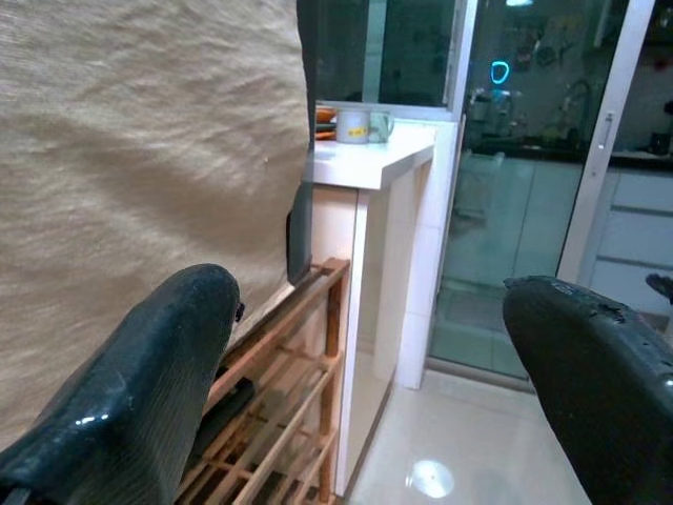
> What's the distance from my viewpoint to pixel 246,195, in inches? Leave out the unit.
15.6
> From where this photo was taken, how far away is pixel 415,291, in inches? Leave out the unit.
48.2
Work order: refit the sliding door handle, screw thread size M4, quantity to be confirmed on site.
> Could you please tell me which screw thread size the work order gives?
M4
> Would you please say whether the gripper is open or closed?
The gripper is open.
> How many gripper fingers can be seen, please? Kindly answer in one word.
Two
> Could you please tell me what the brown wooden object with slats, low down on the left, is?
A slatted wooden rack
> Does the mug located at 352,126 sit beyond the 90 inches mark from the camera? Return a boolean.
False
